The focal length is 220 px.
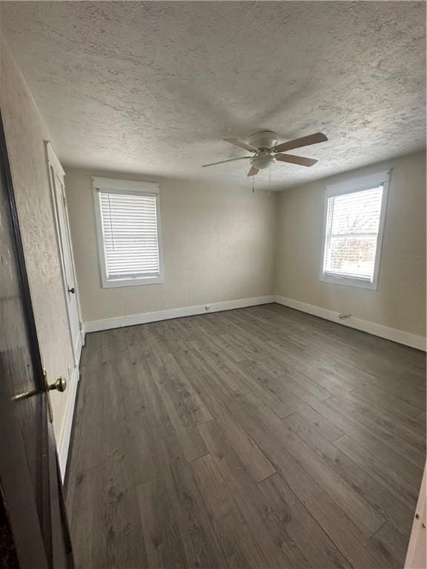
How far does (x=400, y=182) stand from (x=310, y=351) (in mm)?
2575

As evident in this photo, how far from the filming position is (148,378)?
2404mm

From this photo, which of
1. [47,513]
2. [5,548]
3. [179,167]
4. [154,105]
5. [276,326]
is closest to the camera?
[5,548]

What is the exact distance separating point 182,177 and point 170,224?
82cm

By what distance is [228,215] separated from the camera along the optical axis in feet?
14.9

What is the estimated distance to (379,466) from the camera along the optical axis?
146 centimetres

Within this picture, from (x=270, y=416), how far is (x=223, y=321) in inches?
90.6

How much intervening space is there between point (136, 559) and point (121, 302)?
320 cm

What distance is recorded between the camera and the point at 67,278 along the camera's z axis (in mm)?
2490

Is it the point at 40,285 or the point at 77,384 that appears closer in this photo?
the point at 40,285

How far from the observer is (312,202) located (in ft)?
14.0

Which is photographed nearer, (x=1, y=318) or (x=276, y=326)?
(x=1, y=318)

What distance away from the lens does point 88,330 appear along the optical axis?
3.59 meters

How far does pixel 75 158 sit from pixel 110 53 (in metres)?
2.03

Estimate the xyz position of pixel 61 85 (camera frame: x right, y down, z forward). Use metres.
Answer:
(-1.07, -1.40, 1.58)

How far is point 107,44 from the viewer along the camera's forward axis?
126cm

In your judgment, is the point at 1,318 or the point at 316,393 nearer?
the point at 1,318

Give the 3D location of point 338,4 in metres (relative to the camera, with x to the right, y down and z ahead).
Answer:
(0.59, -1.32, 1.06)

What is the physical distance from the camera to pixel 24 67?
1.41m

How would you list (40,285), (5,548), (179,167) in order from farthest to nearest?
(179,167), (40,285), (5,548)

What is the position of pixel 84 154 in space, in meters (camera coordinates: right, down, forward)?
(-1.60, -1.61, 2.78)

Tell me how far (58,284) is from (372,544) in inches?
105

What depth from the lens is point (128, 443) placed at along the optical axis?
1.64 metres
